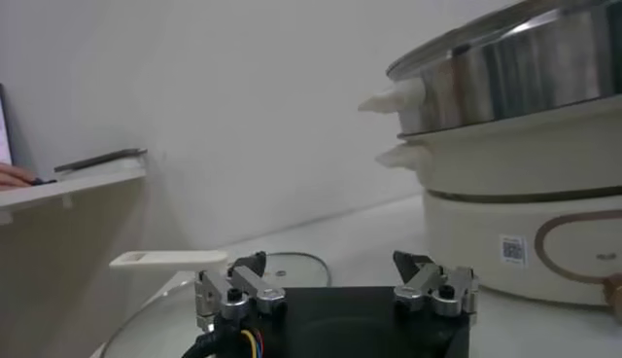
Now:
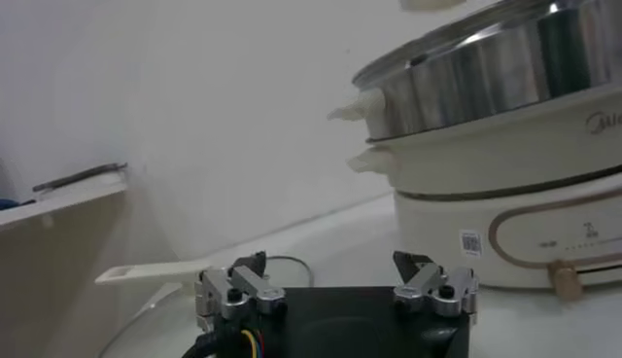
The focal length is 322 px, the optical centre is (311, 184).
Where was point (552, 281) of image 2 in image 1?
[608, 298]
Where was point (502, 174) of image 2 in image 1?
[556, 176]
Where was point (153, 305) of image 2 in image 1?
[165, 293]
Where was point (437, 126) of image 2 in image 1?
[481, 121]
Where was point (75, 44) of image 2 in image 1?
[103, 27]
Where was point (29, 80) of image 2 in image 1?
[58, 62]
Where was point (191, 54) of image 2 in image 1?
[217, 43]
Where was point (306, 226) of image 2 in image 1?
[323, 224]
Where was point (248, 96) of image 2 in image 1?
[272, 88]
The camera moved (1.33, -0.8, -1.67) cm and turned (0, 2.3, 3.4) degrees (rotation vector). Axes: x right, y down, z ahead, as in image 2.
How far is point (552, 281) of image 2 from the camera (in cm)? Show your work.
In image 1: (608, 298)
Lens distortion: small
Without the rotation = (608, 298) rotated by (0, -2.3, -3.4) degrees = (591, 277)
Shift in x = 591 - 552 = 39 px
Pixels from centre = 591 - 311 = 280 px
Depth = (focal length * move right - pixels from centre * move ahead) / shift = (322 * 1.33 - 280 * (-1.67)) / 39 = (428.26 - (-467.6)) / 39 = 895.86 / 39 = 23.0 cm
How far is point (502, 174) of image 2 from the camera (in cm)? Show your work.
In image 1: (556, 176)
Lens distortion: small
Without the rotation = (556, 176) rotated by (0, -2.3, -3.4) degrees = (535, 163)
Shift in x = 535 - 502 = 33 px
Pixels from centre = 535 - 311 = 224 px
Depth = (focal length * move right - pixels from centre * move ahead) / shift = (322 * 1.33 - 224 * (-1.67)) / 33 = (428.26 - (-374.08)) / 33 = 802.34 / 33 = 24.3 cm
